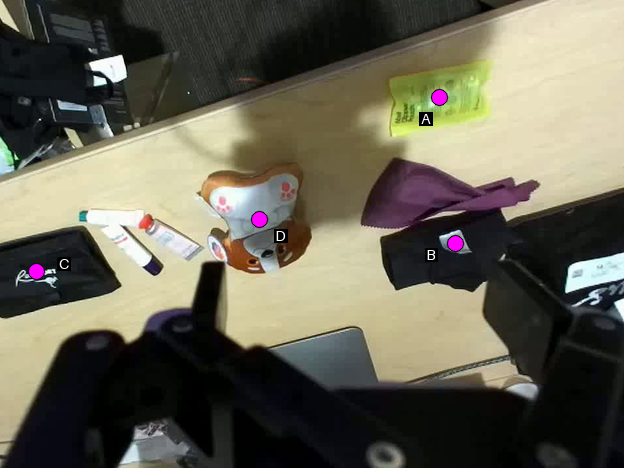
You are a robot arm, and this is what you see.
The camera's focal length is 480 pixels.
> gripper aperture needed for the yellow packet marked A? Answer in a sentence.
I'd say 5.4 centimeters.
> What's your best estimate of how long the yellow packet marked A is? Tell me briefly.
Somewhere around 9.0 centimeters.
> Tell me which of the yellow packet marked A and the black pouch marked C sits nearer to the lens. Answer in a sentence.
I'd say the yellow packet.
